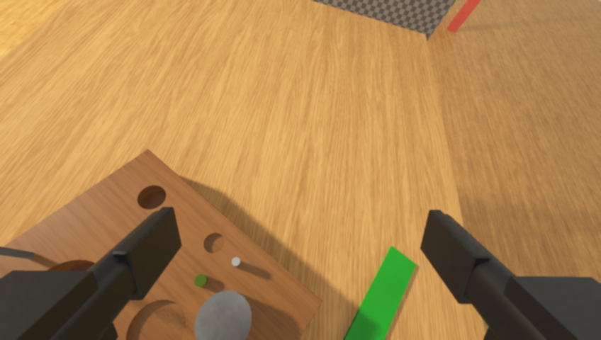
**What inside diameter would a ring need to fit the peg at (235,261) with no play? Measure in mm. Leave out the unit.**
6

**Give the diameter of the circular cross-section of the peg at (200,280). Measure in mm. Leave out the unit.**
8

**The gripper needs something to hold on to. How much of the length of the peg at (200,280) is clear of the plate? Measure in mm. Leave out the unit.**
8

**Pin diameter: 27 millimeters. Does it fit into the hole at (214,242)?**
no

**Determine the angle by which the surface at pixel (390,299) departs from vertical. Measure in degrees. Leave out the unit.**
90

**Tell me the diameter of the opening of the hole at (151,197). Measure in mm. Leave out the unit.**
21

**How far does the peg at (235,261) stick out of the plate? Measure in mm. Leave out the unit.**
15

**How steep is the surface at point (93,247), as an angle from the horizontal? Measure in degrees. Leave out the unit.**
0

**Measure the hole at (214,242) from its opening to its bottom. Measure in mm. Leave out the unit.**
4

